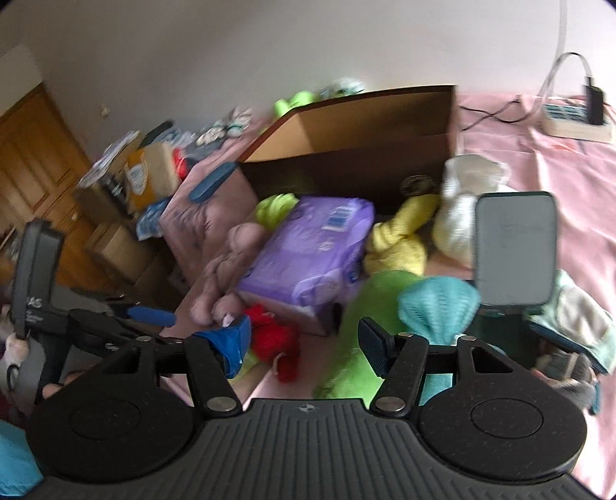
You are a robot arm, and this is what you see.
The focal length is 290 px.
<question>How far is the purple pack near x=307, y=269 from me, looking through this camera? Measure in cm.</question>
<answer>The purple pack near x=307, y=269 sits about 26.3 cm away.</answer>
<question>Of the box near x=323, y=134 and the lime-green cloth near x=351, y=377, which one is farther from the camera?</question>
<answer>The box is the farther one.</answer>
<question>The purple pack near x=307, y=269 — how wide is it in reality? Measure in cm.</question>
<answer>I'd put it at 10.4 cm.</answer>
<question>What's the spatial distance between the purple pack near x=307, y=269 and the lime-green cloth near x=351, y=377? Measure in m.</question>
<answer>It comes to 0.114 m.</answer>
